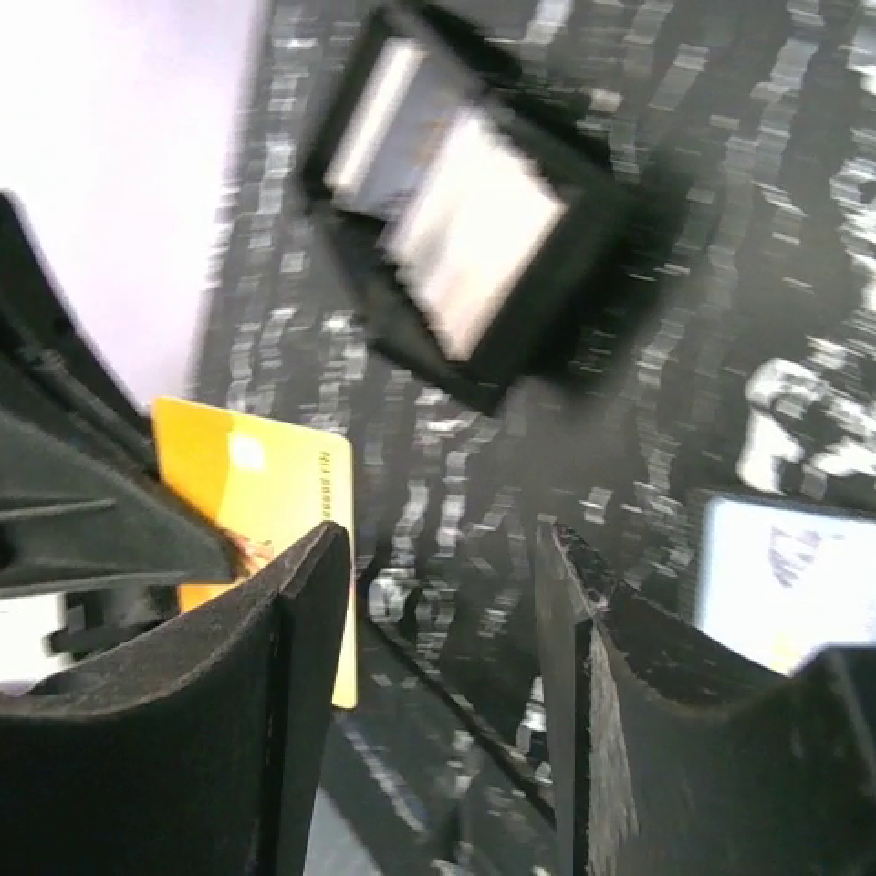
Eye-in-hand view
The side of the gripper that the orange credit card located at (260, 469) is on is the left.
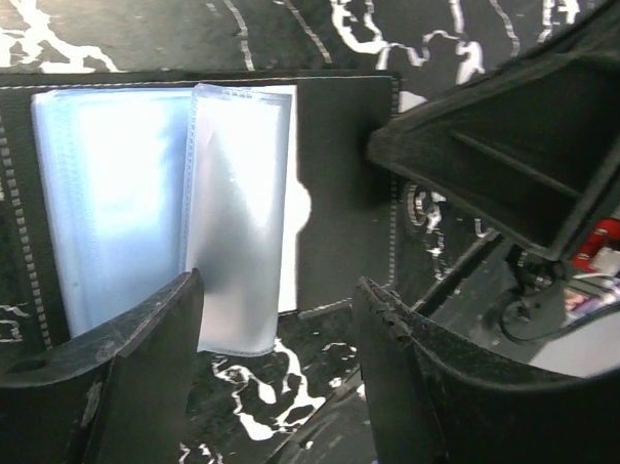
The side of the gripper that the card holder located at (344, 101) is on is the right.
